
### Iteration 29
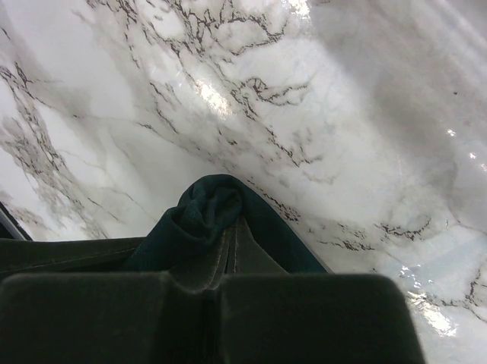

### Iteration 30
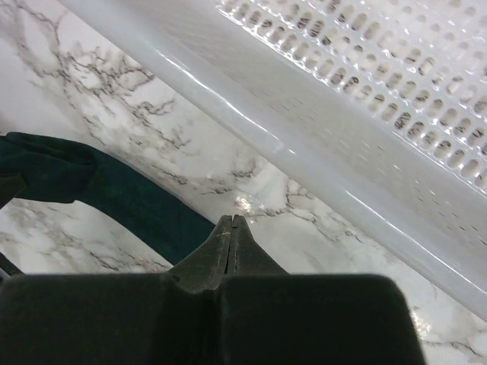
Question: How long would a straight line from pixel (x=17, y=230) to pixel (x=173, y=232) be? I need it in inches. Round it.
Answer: 7

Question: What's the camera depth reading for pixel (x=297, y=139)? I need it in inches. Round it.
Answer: 4

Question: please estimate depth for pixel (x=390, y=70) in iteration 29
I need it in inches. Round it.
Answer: 5

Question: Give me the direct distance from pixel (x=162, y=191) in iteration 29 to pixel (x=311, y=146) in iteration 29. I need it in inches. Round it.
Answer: 3

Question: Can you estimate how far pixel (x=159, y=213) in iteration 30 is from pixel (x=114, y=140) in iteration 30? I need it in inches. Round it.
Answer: 3

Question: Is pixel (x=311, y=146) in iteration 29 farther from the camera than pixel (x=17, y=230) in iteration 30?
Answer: No

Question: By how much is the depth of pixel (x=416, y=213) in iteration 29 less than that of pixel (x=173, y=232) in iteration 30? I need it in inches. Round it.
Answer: 4

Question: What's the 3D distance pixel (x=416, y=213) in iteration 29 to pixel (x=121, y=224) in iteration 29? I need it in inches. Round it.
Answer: 6

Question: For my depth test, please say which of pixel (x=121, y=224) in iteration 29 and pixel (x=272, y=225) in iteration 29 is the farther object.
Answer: pixel (x=121, y=224) in iteration 29

